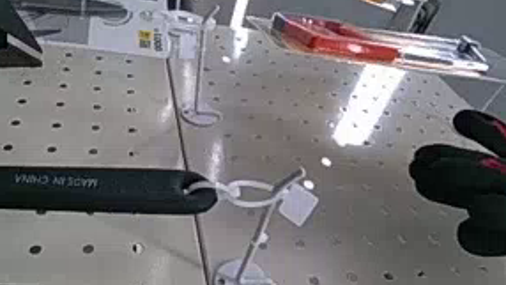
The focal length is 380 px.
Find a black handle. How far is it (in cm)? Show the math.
Pixel: (119, 190)
Endpoints: (60, 169), (60, 209)
Apparent size = 209 - 169 = 40 px
Real size ≈ 1.5 cm
Depth = focal length × real size / apparent size = 380 × 1.5 / 40 = 14.2 cm
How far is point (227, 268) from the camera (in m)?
0.236
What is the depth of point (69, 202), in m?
0.140
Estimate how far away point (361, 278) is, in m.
0.256
